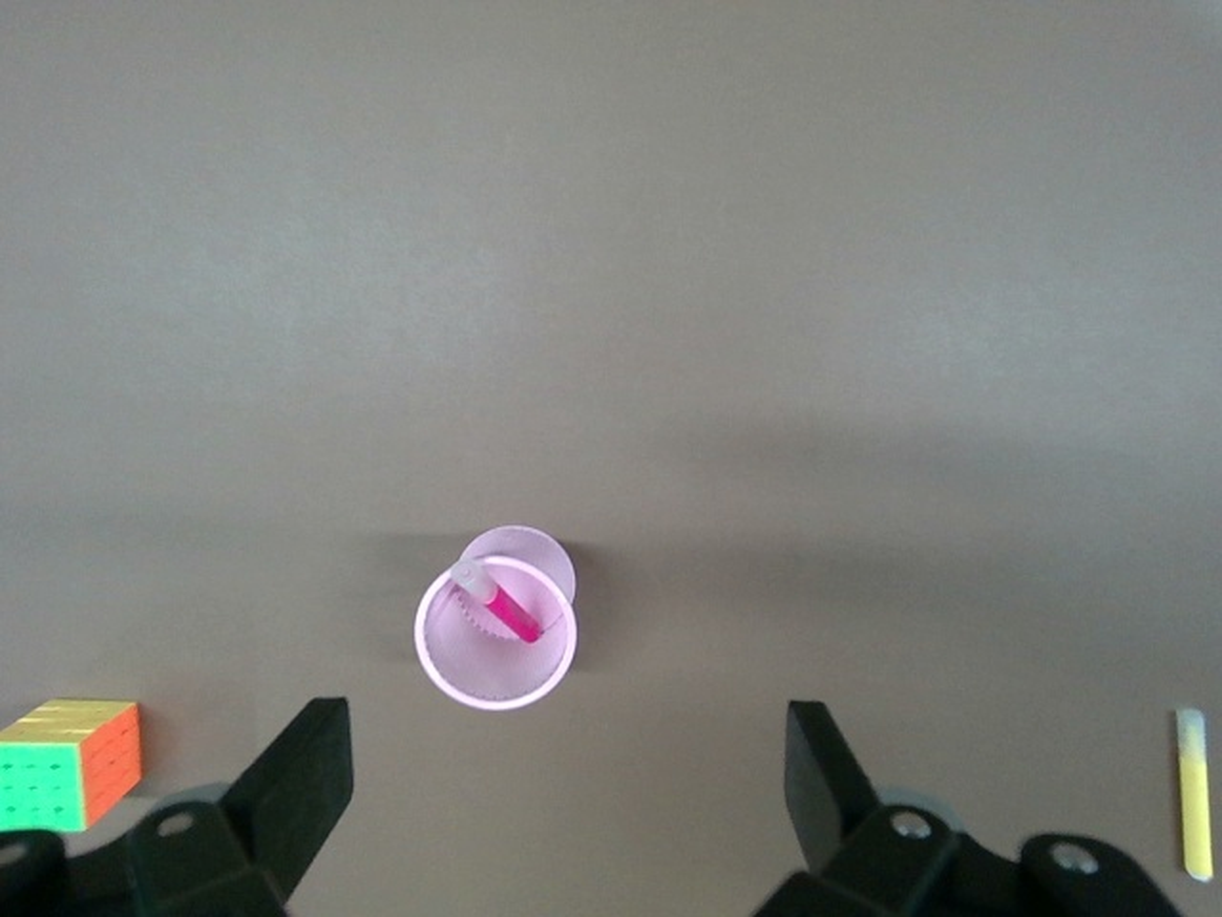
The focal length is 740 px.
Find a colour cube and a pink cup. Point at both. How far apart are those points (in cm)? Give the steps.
Colour cube: at (73, 763), depth ≈ 46.0 cm
Pink cup: at (478, 671), depth ≈ 45.2 cm
Offset across the image ≈ 26.3 cm
Depth offset = 46.0 - 45.2 = 0.8 cm
Distance = √(offset across the image² + depth offset²) = √(26.3² + 0.8²) = 26.3 cm
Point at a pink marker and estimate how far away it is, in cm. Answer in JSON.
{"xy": [510, 610], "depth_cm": 44.9}
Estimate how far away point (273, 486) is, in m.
0.498
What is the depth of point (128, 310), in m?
0.480
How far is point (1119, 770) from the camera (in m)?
0.539
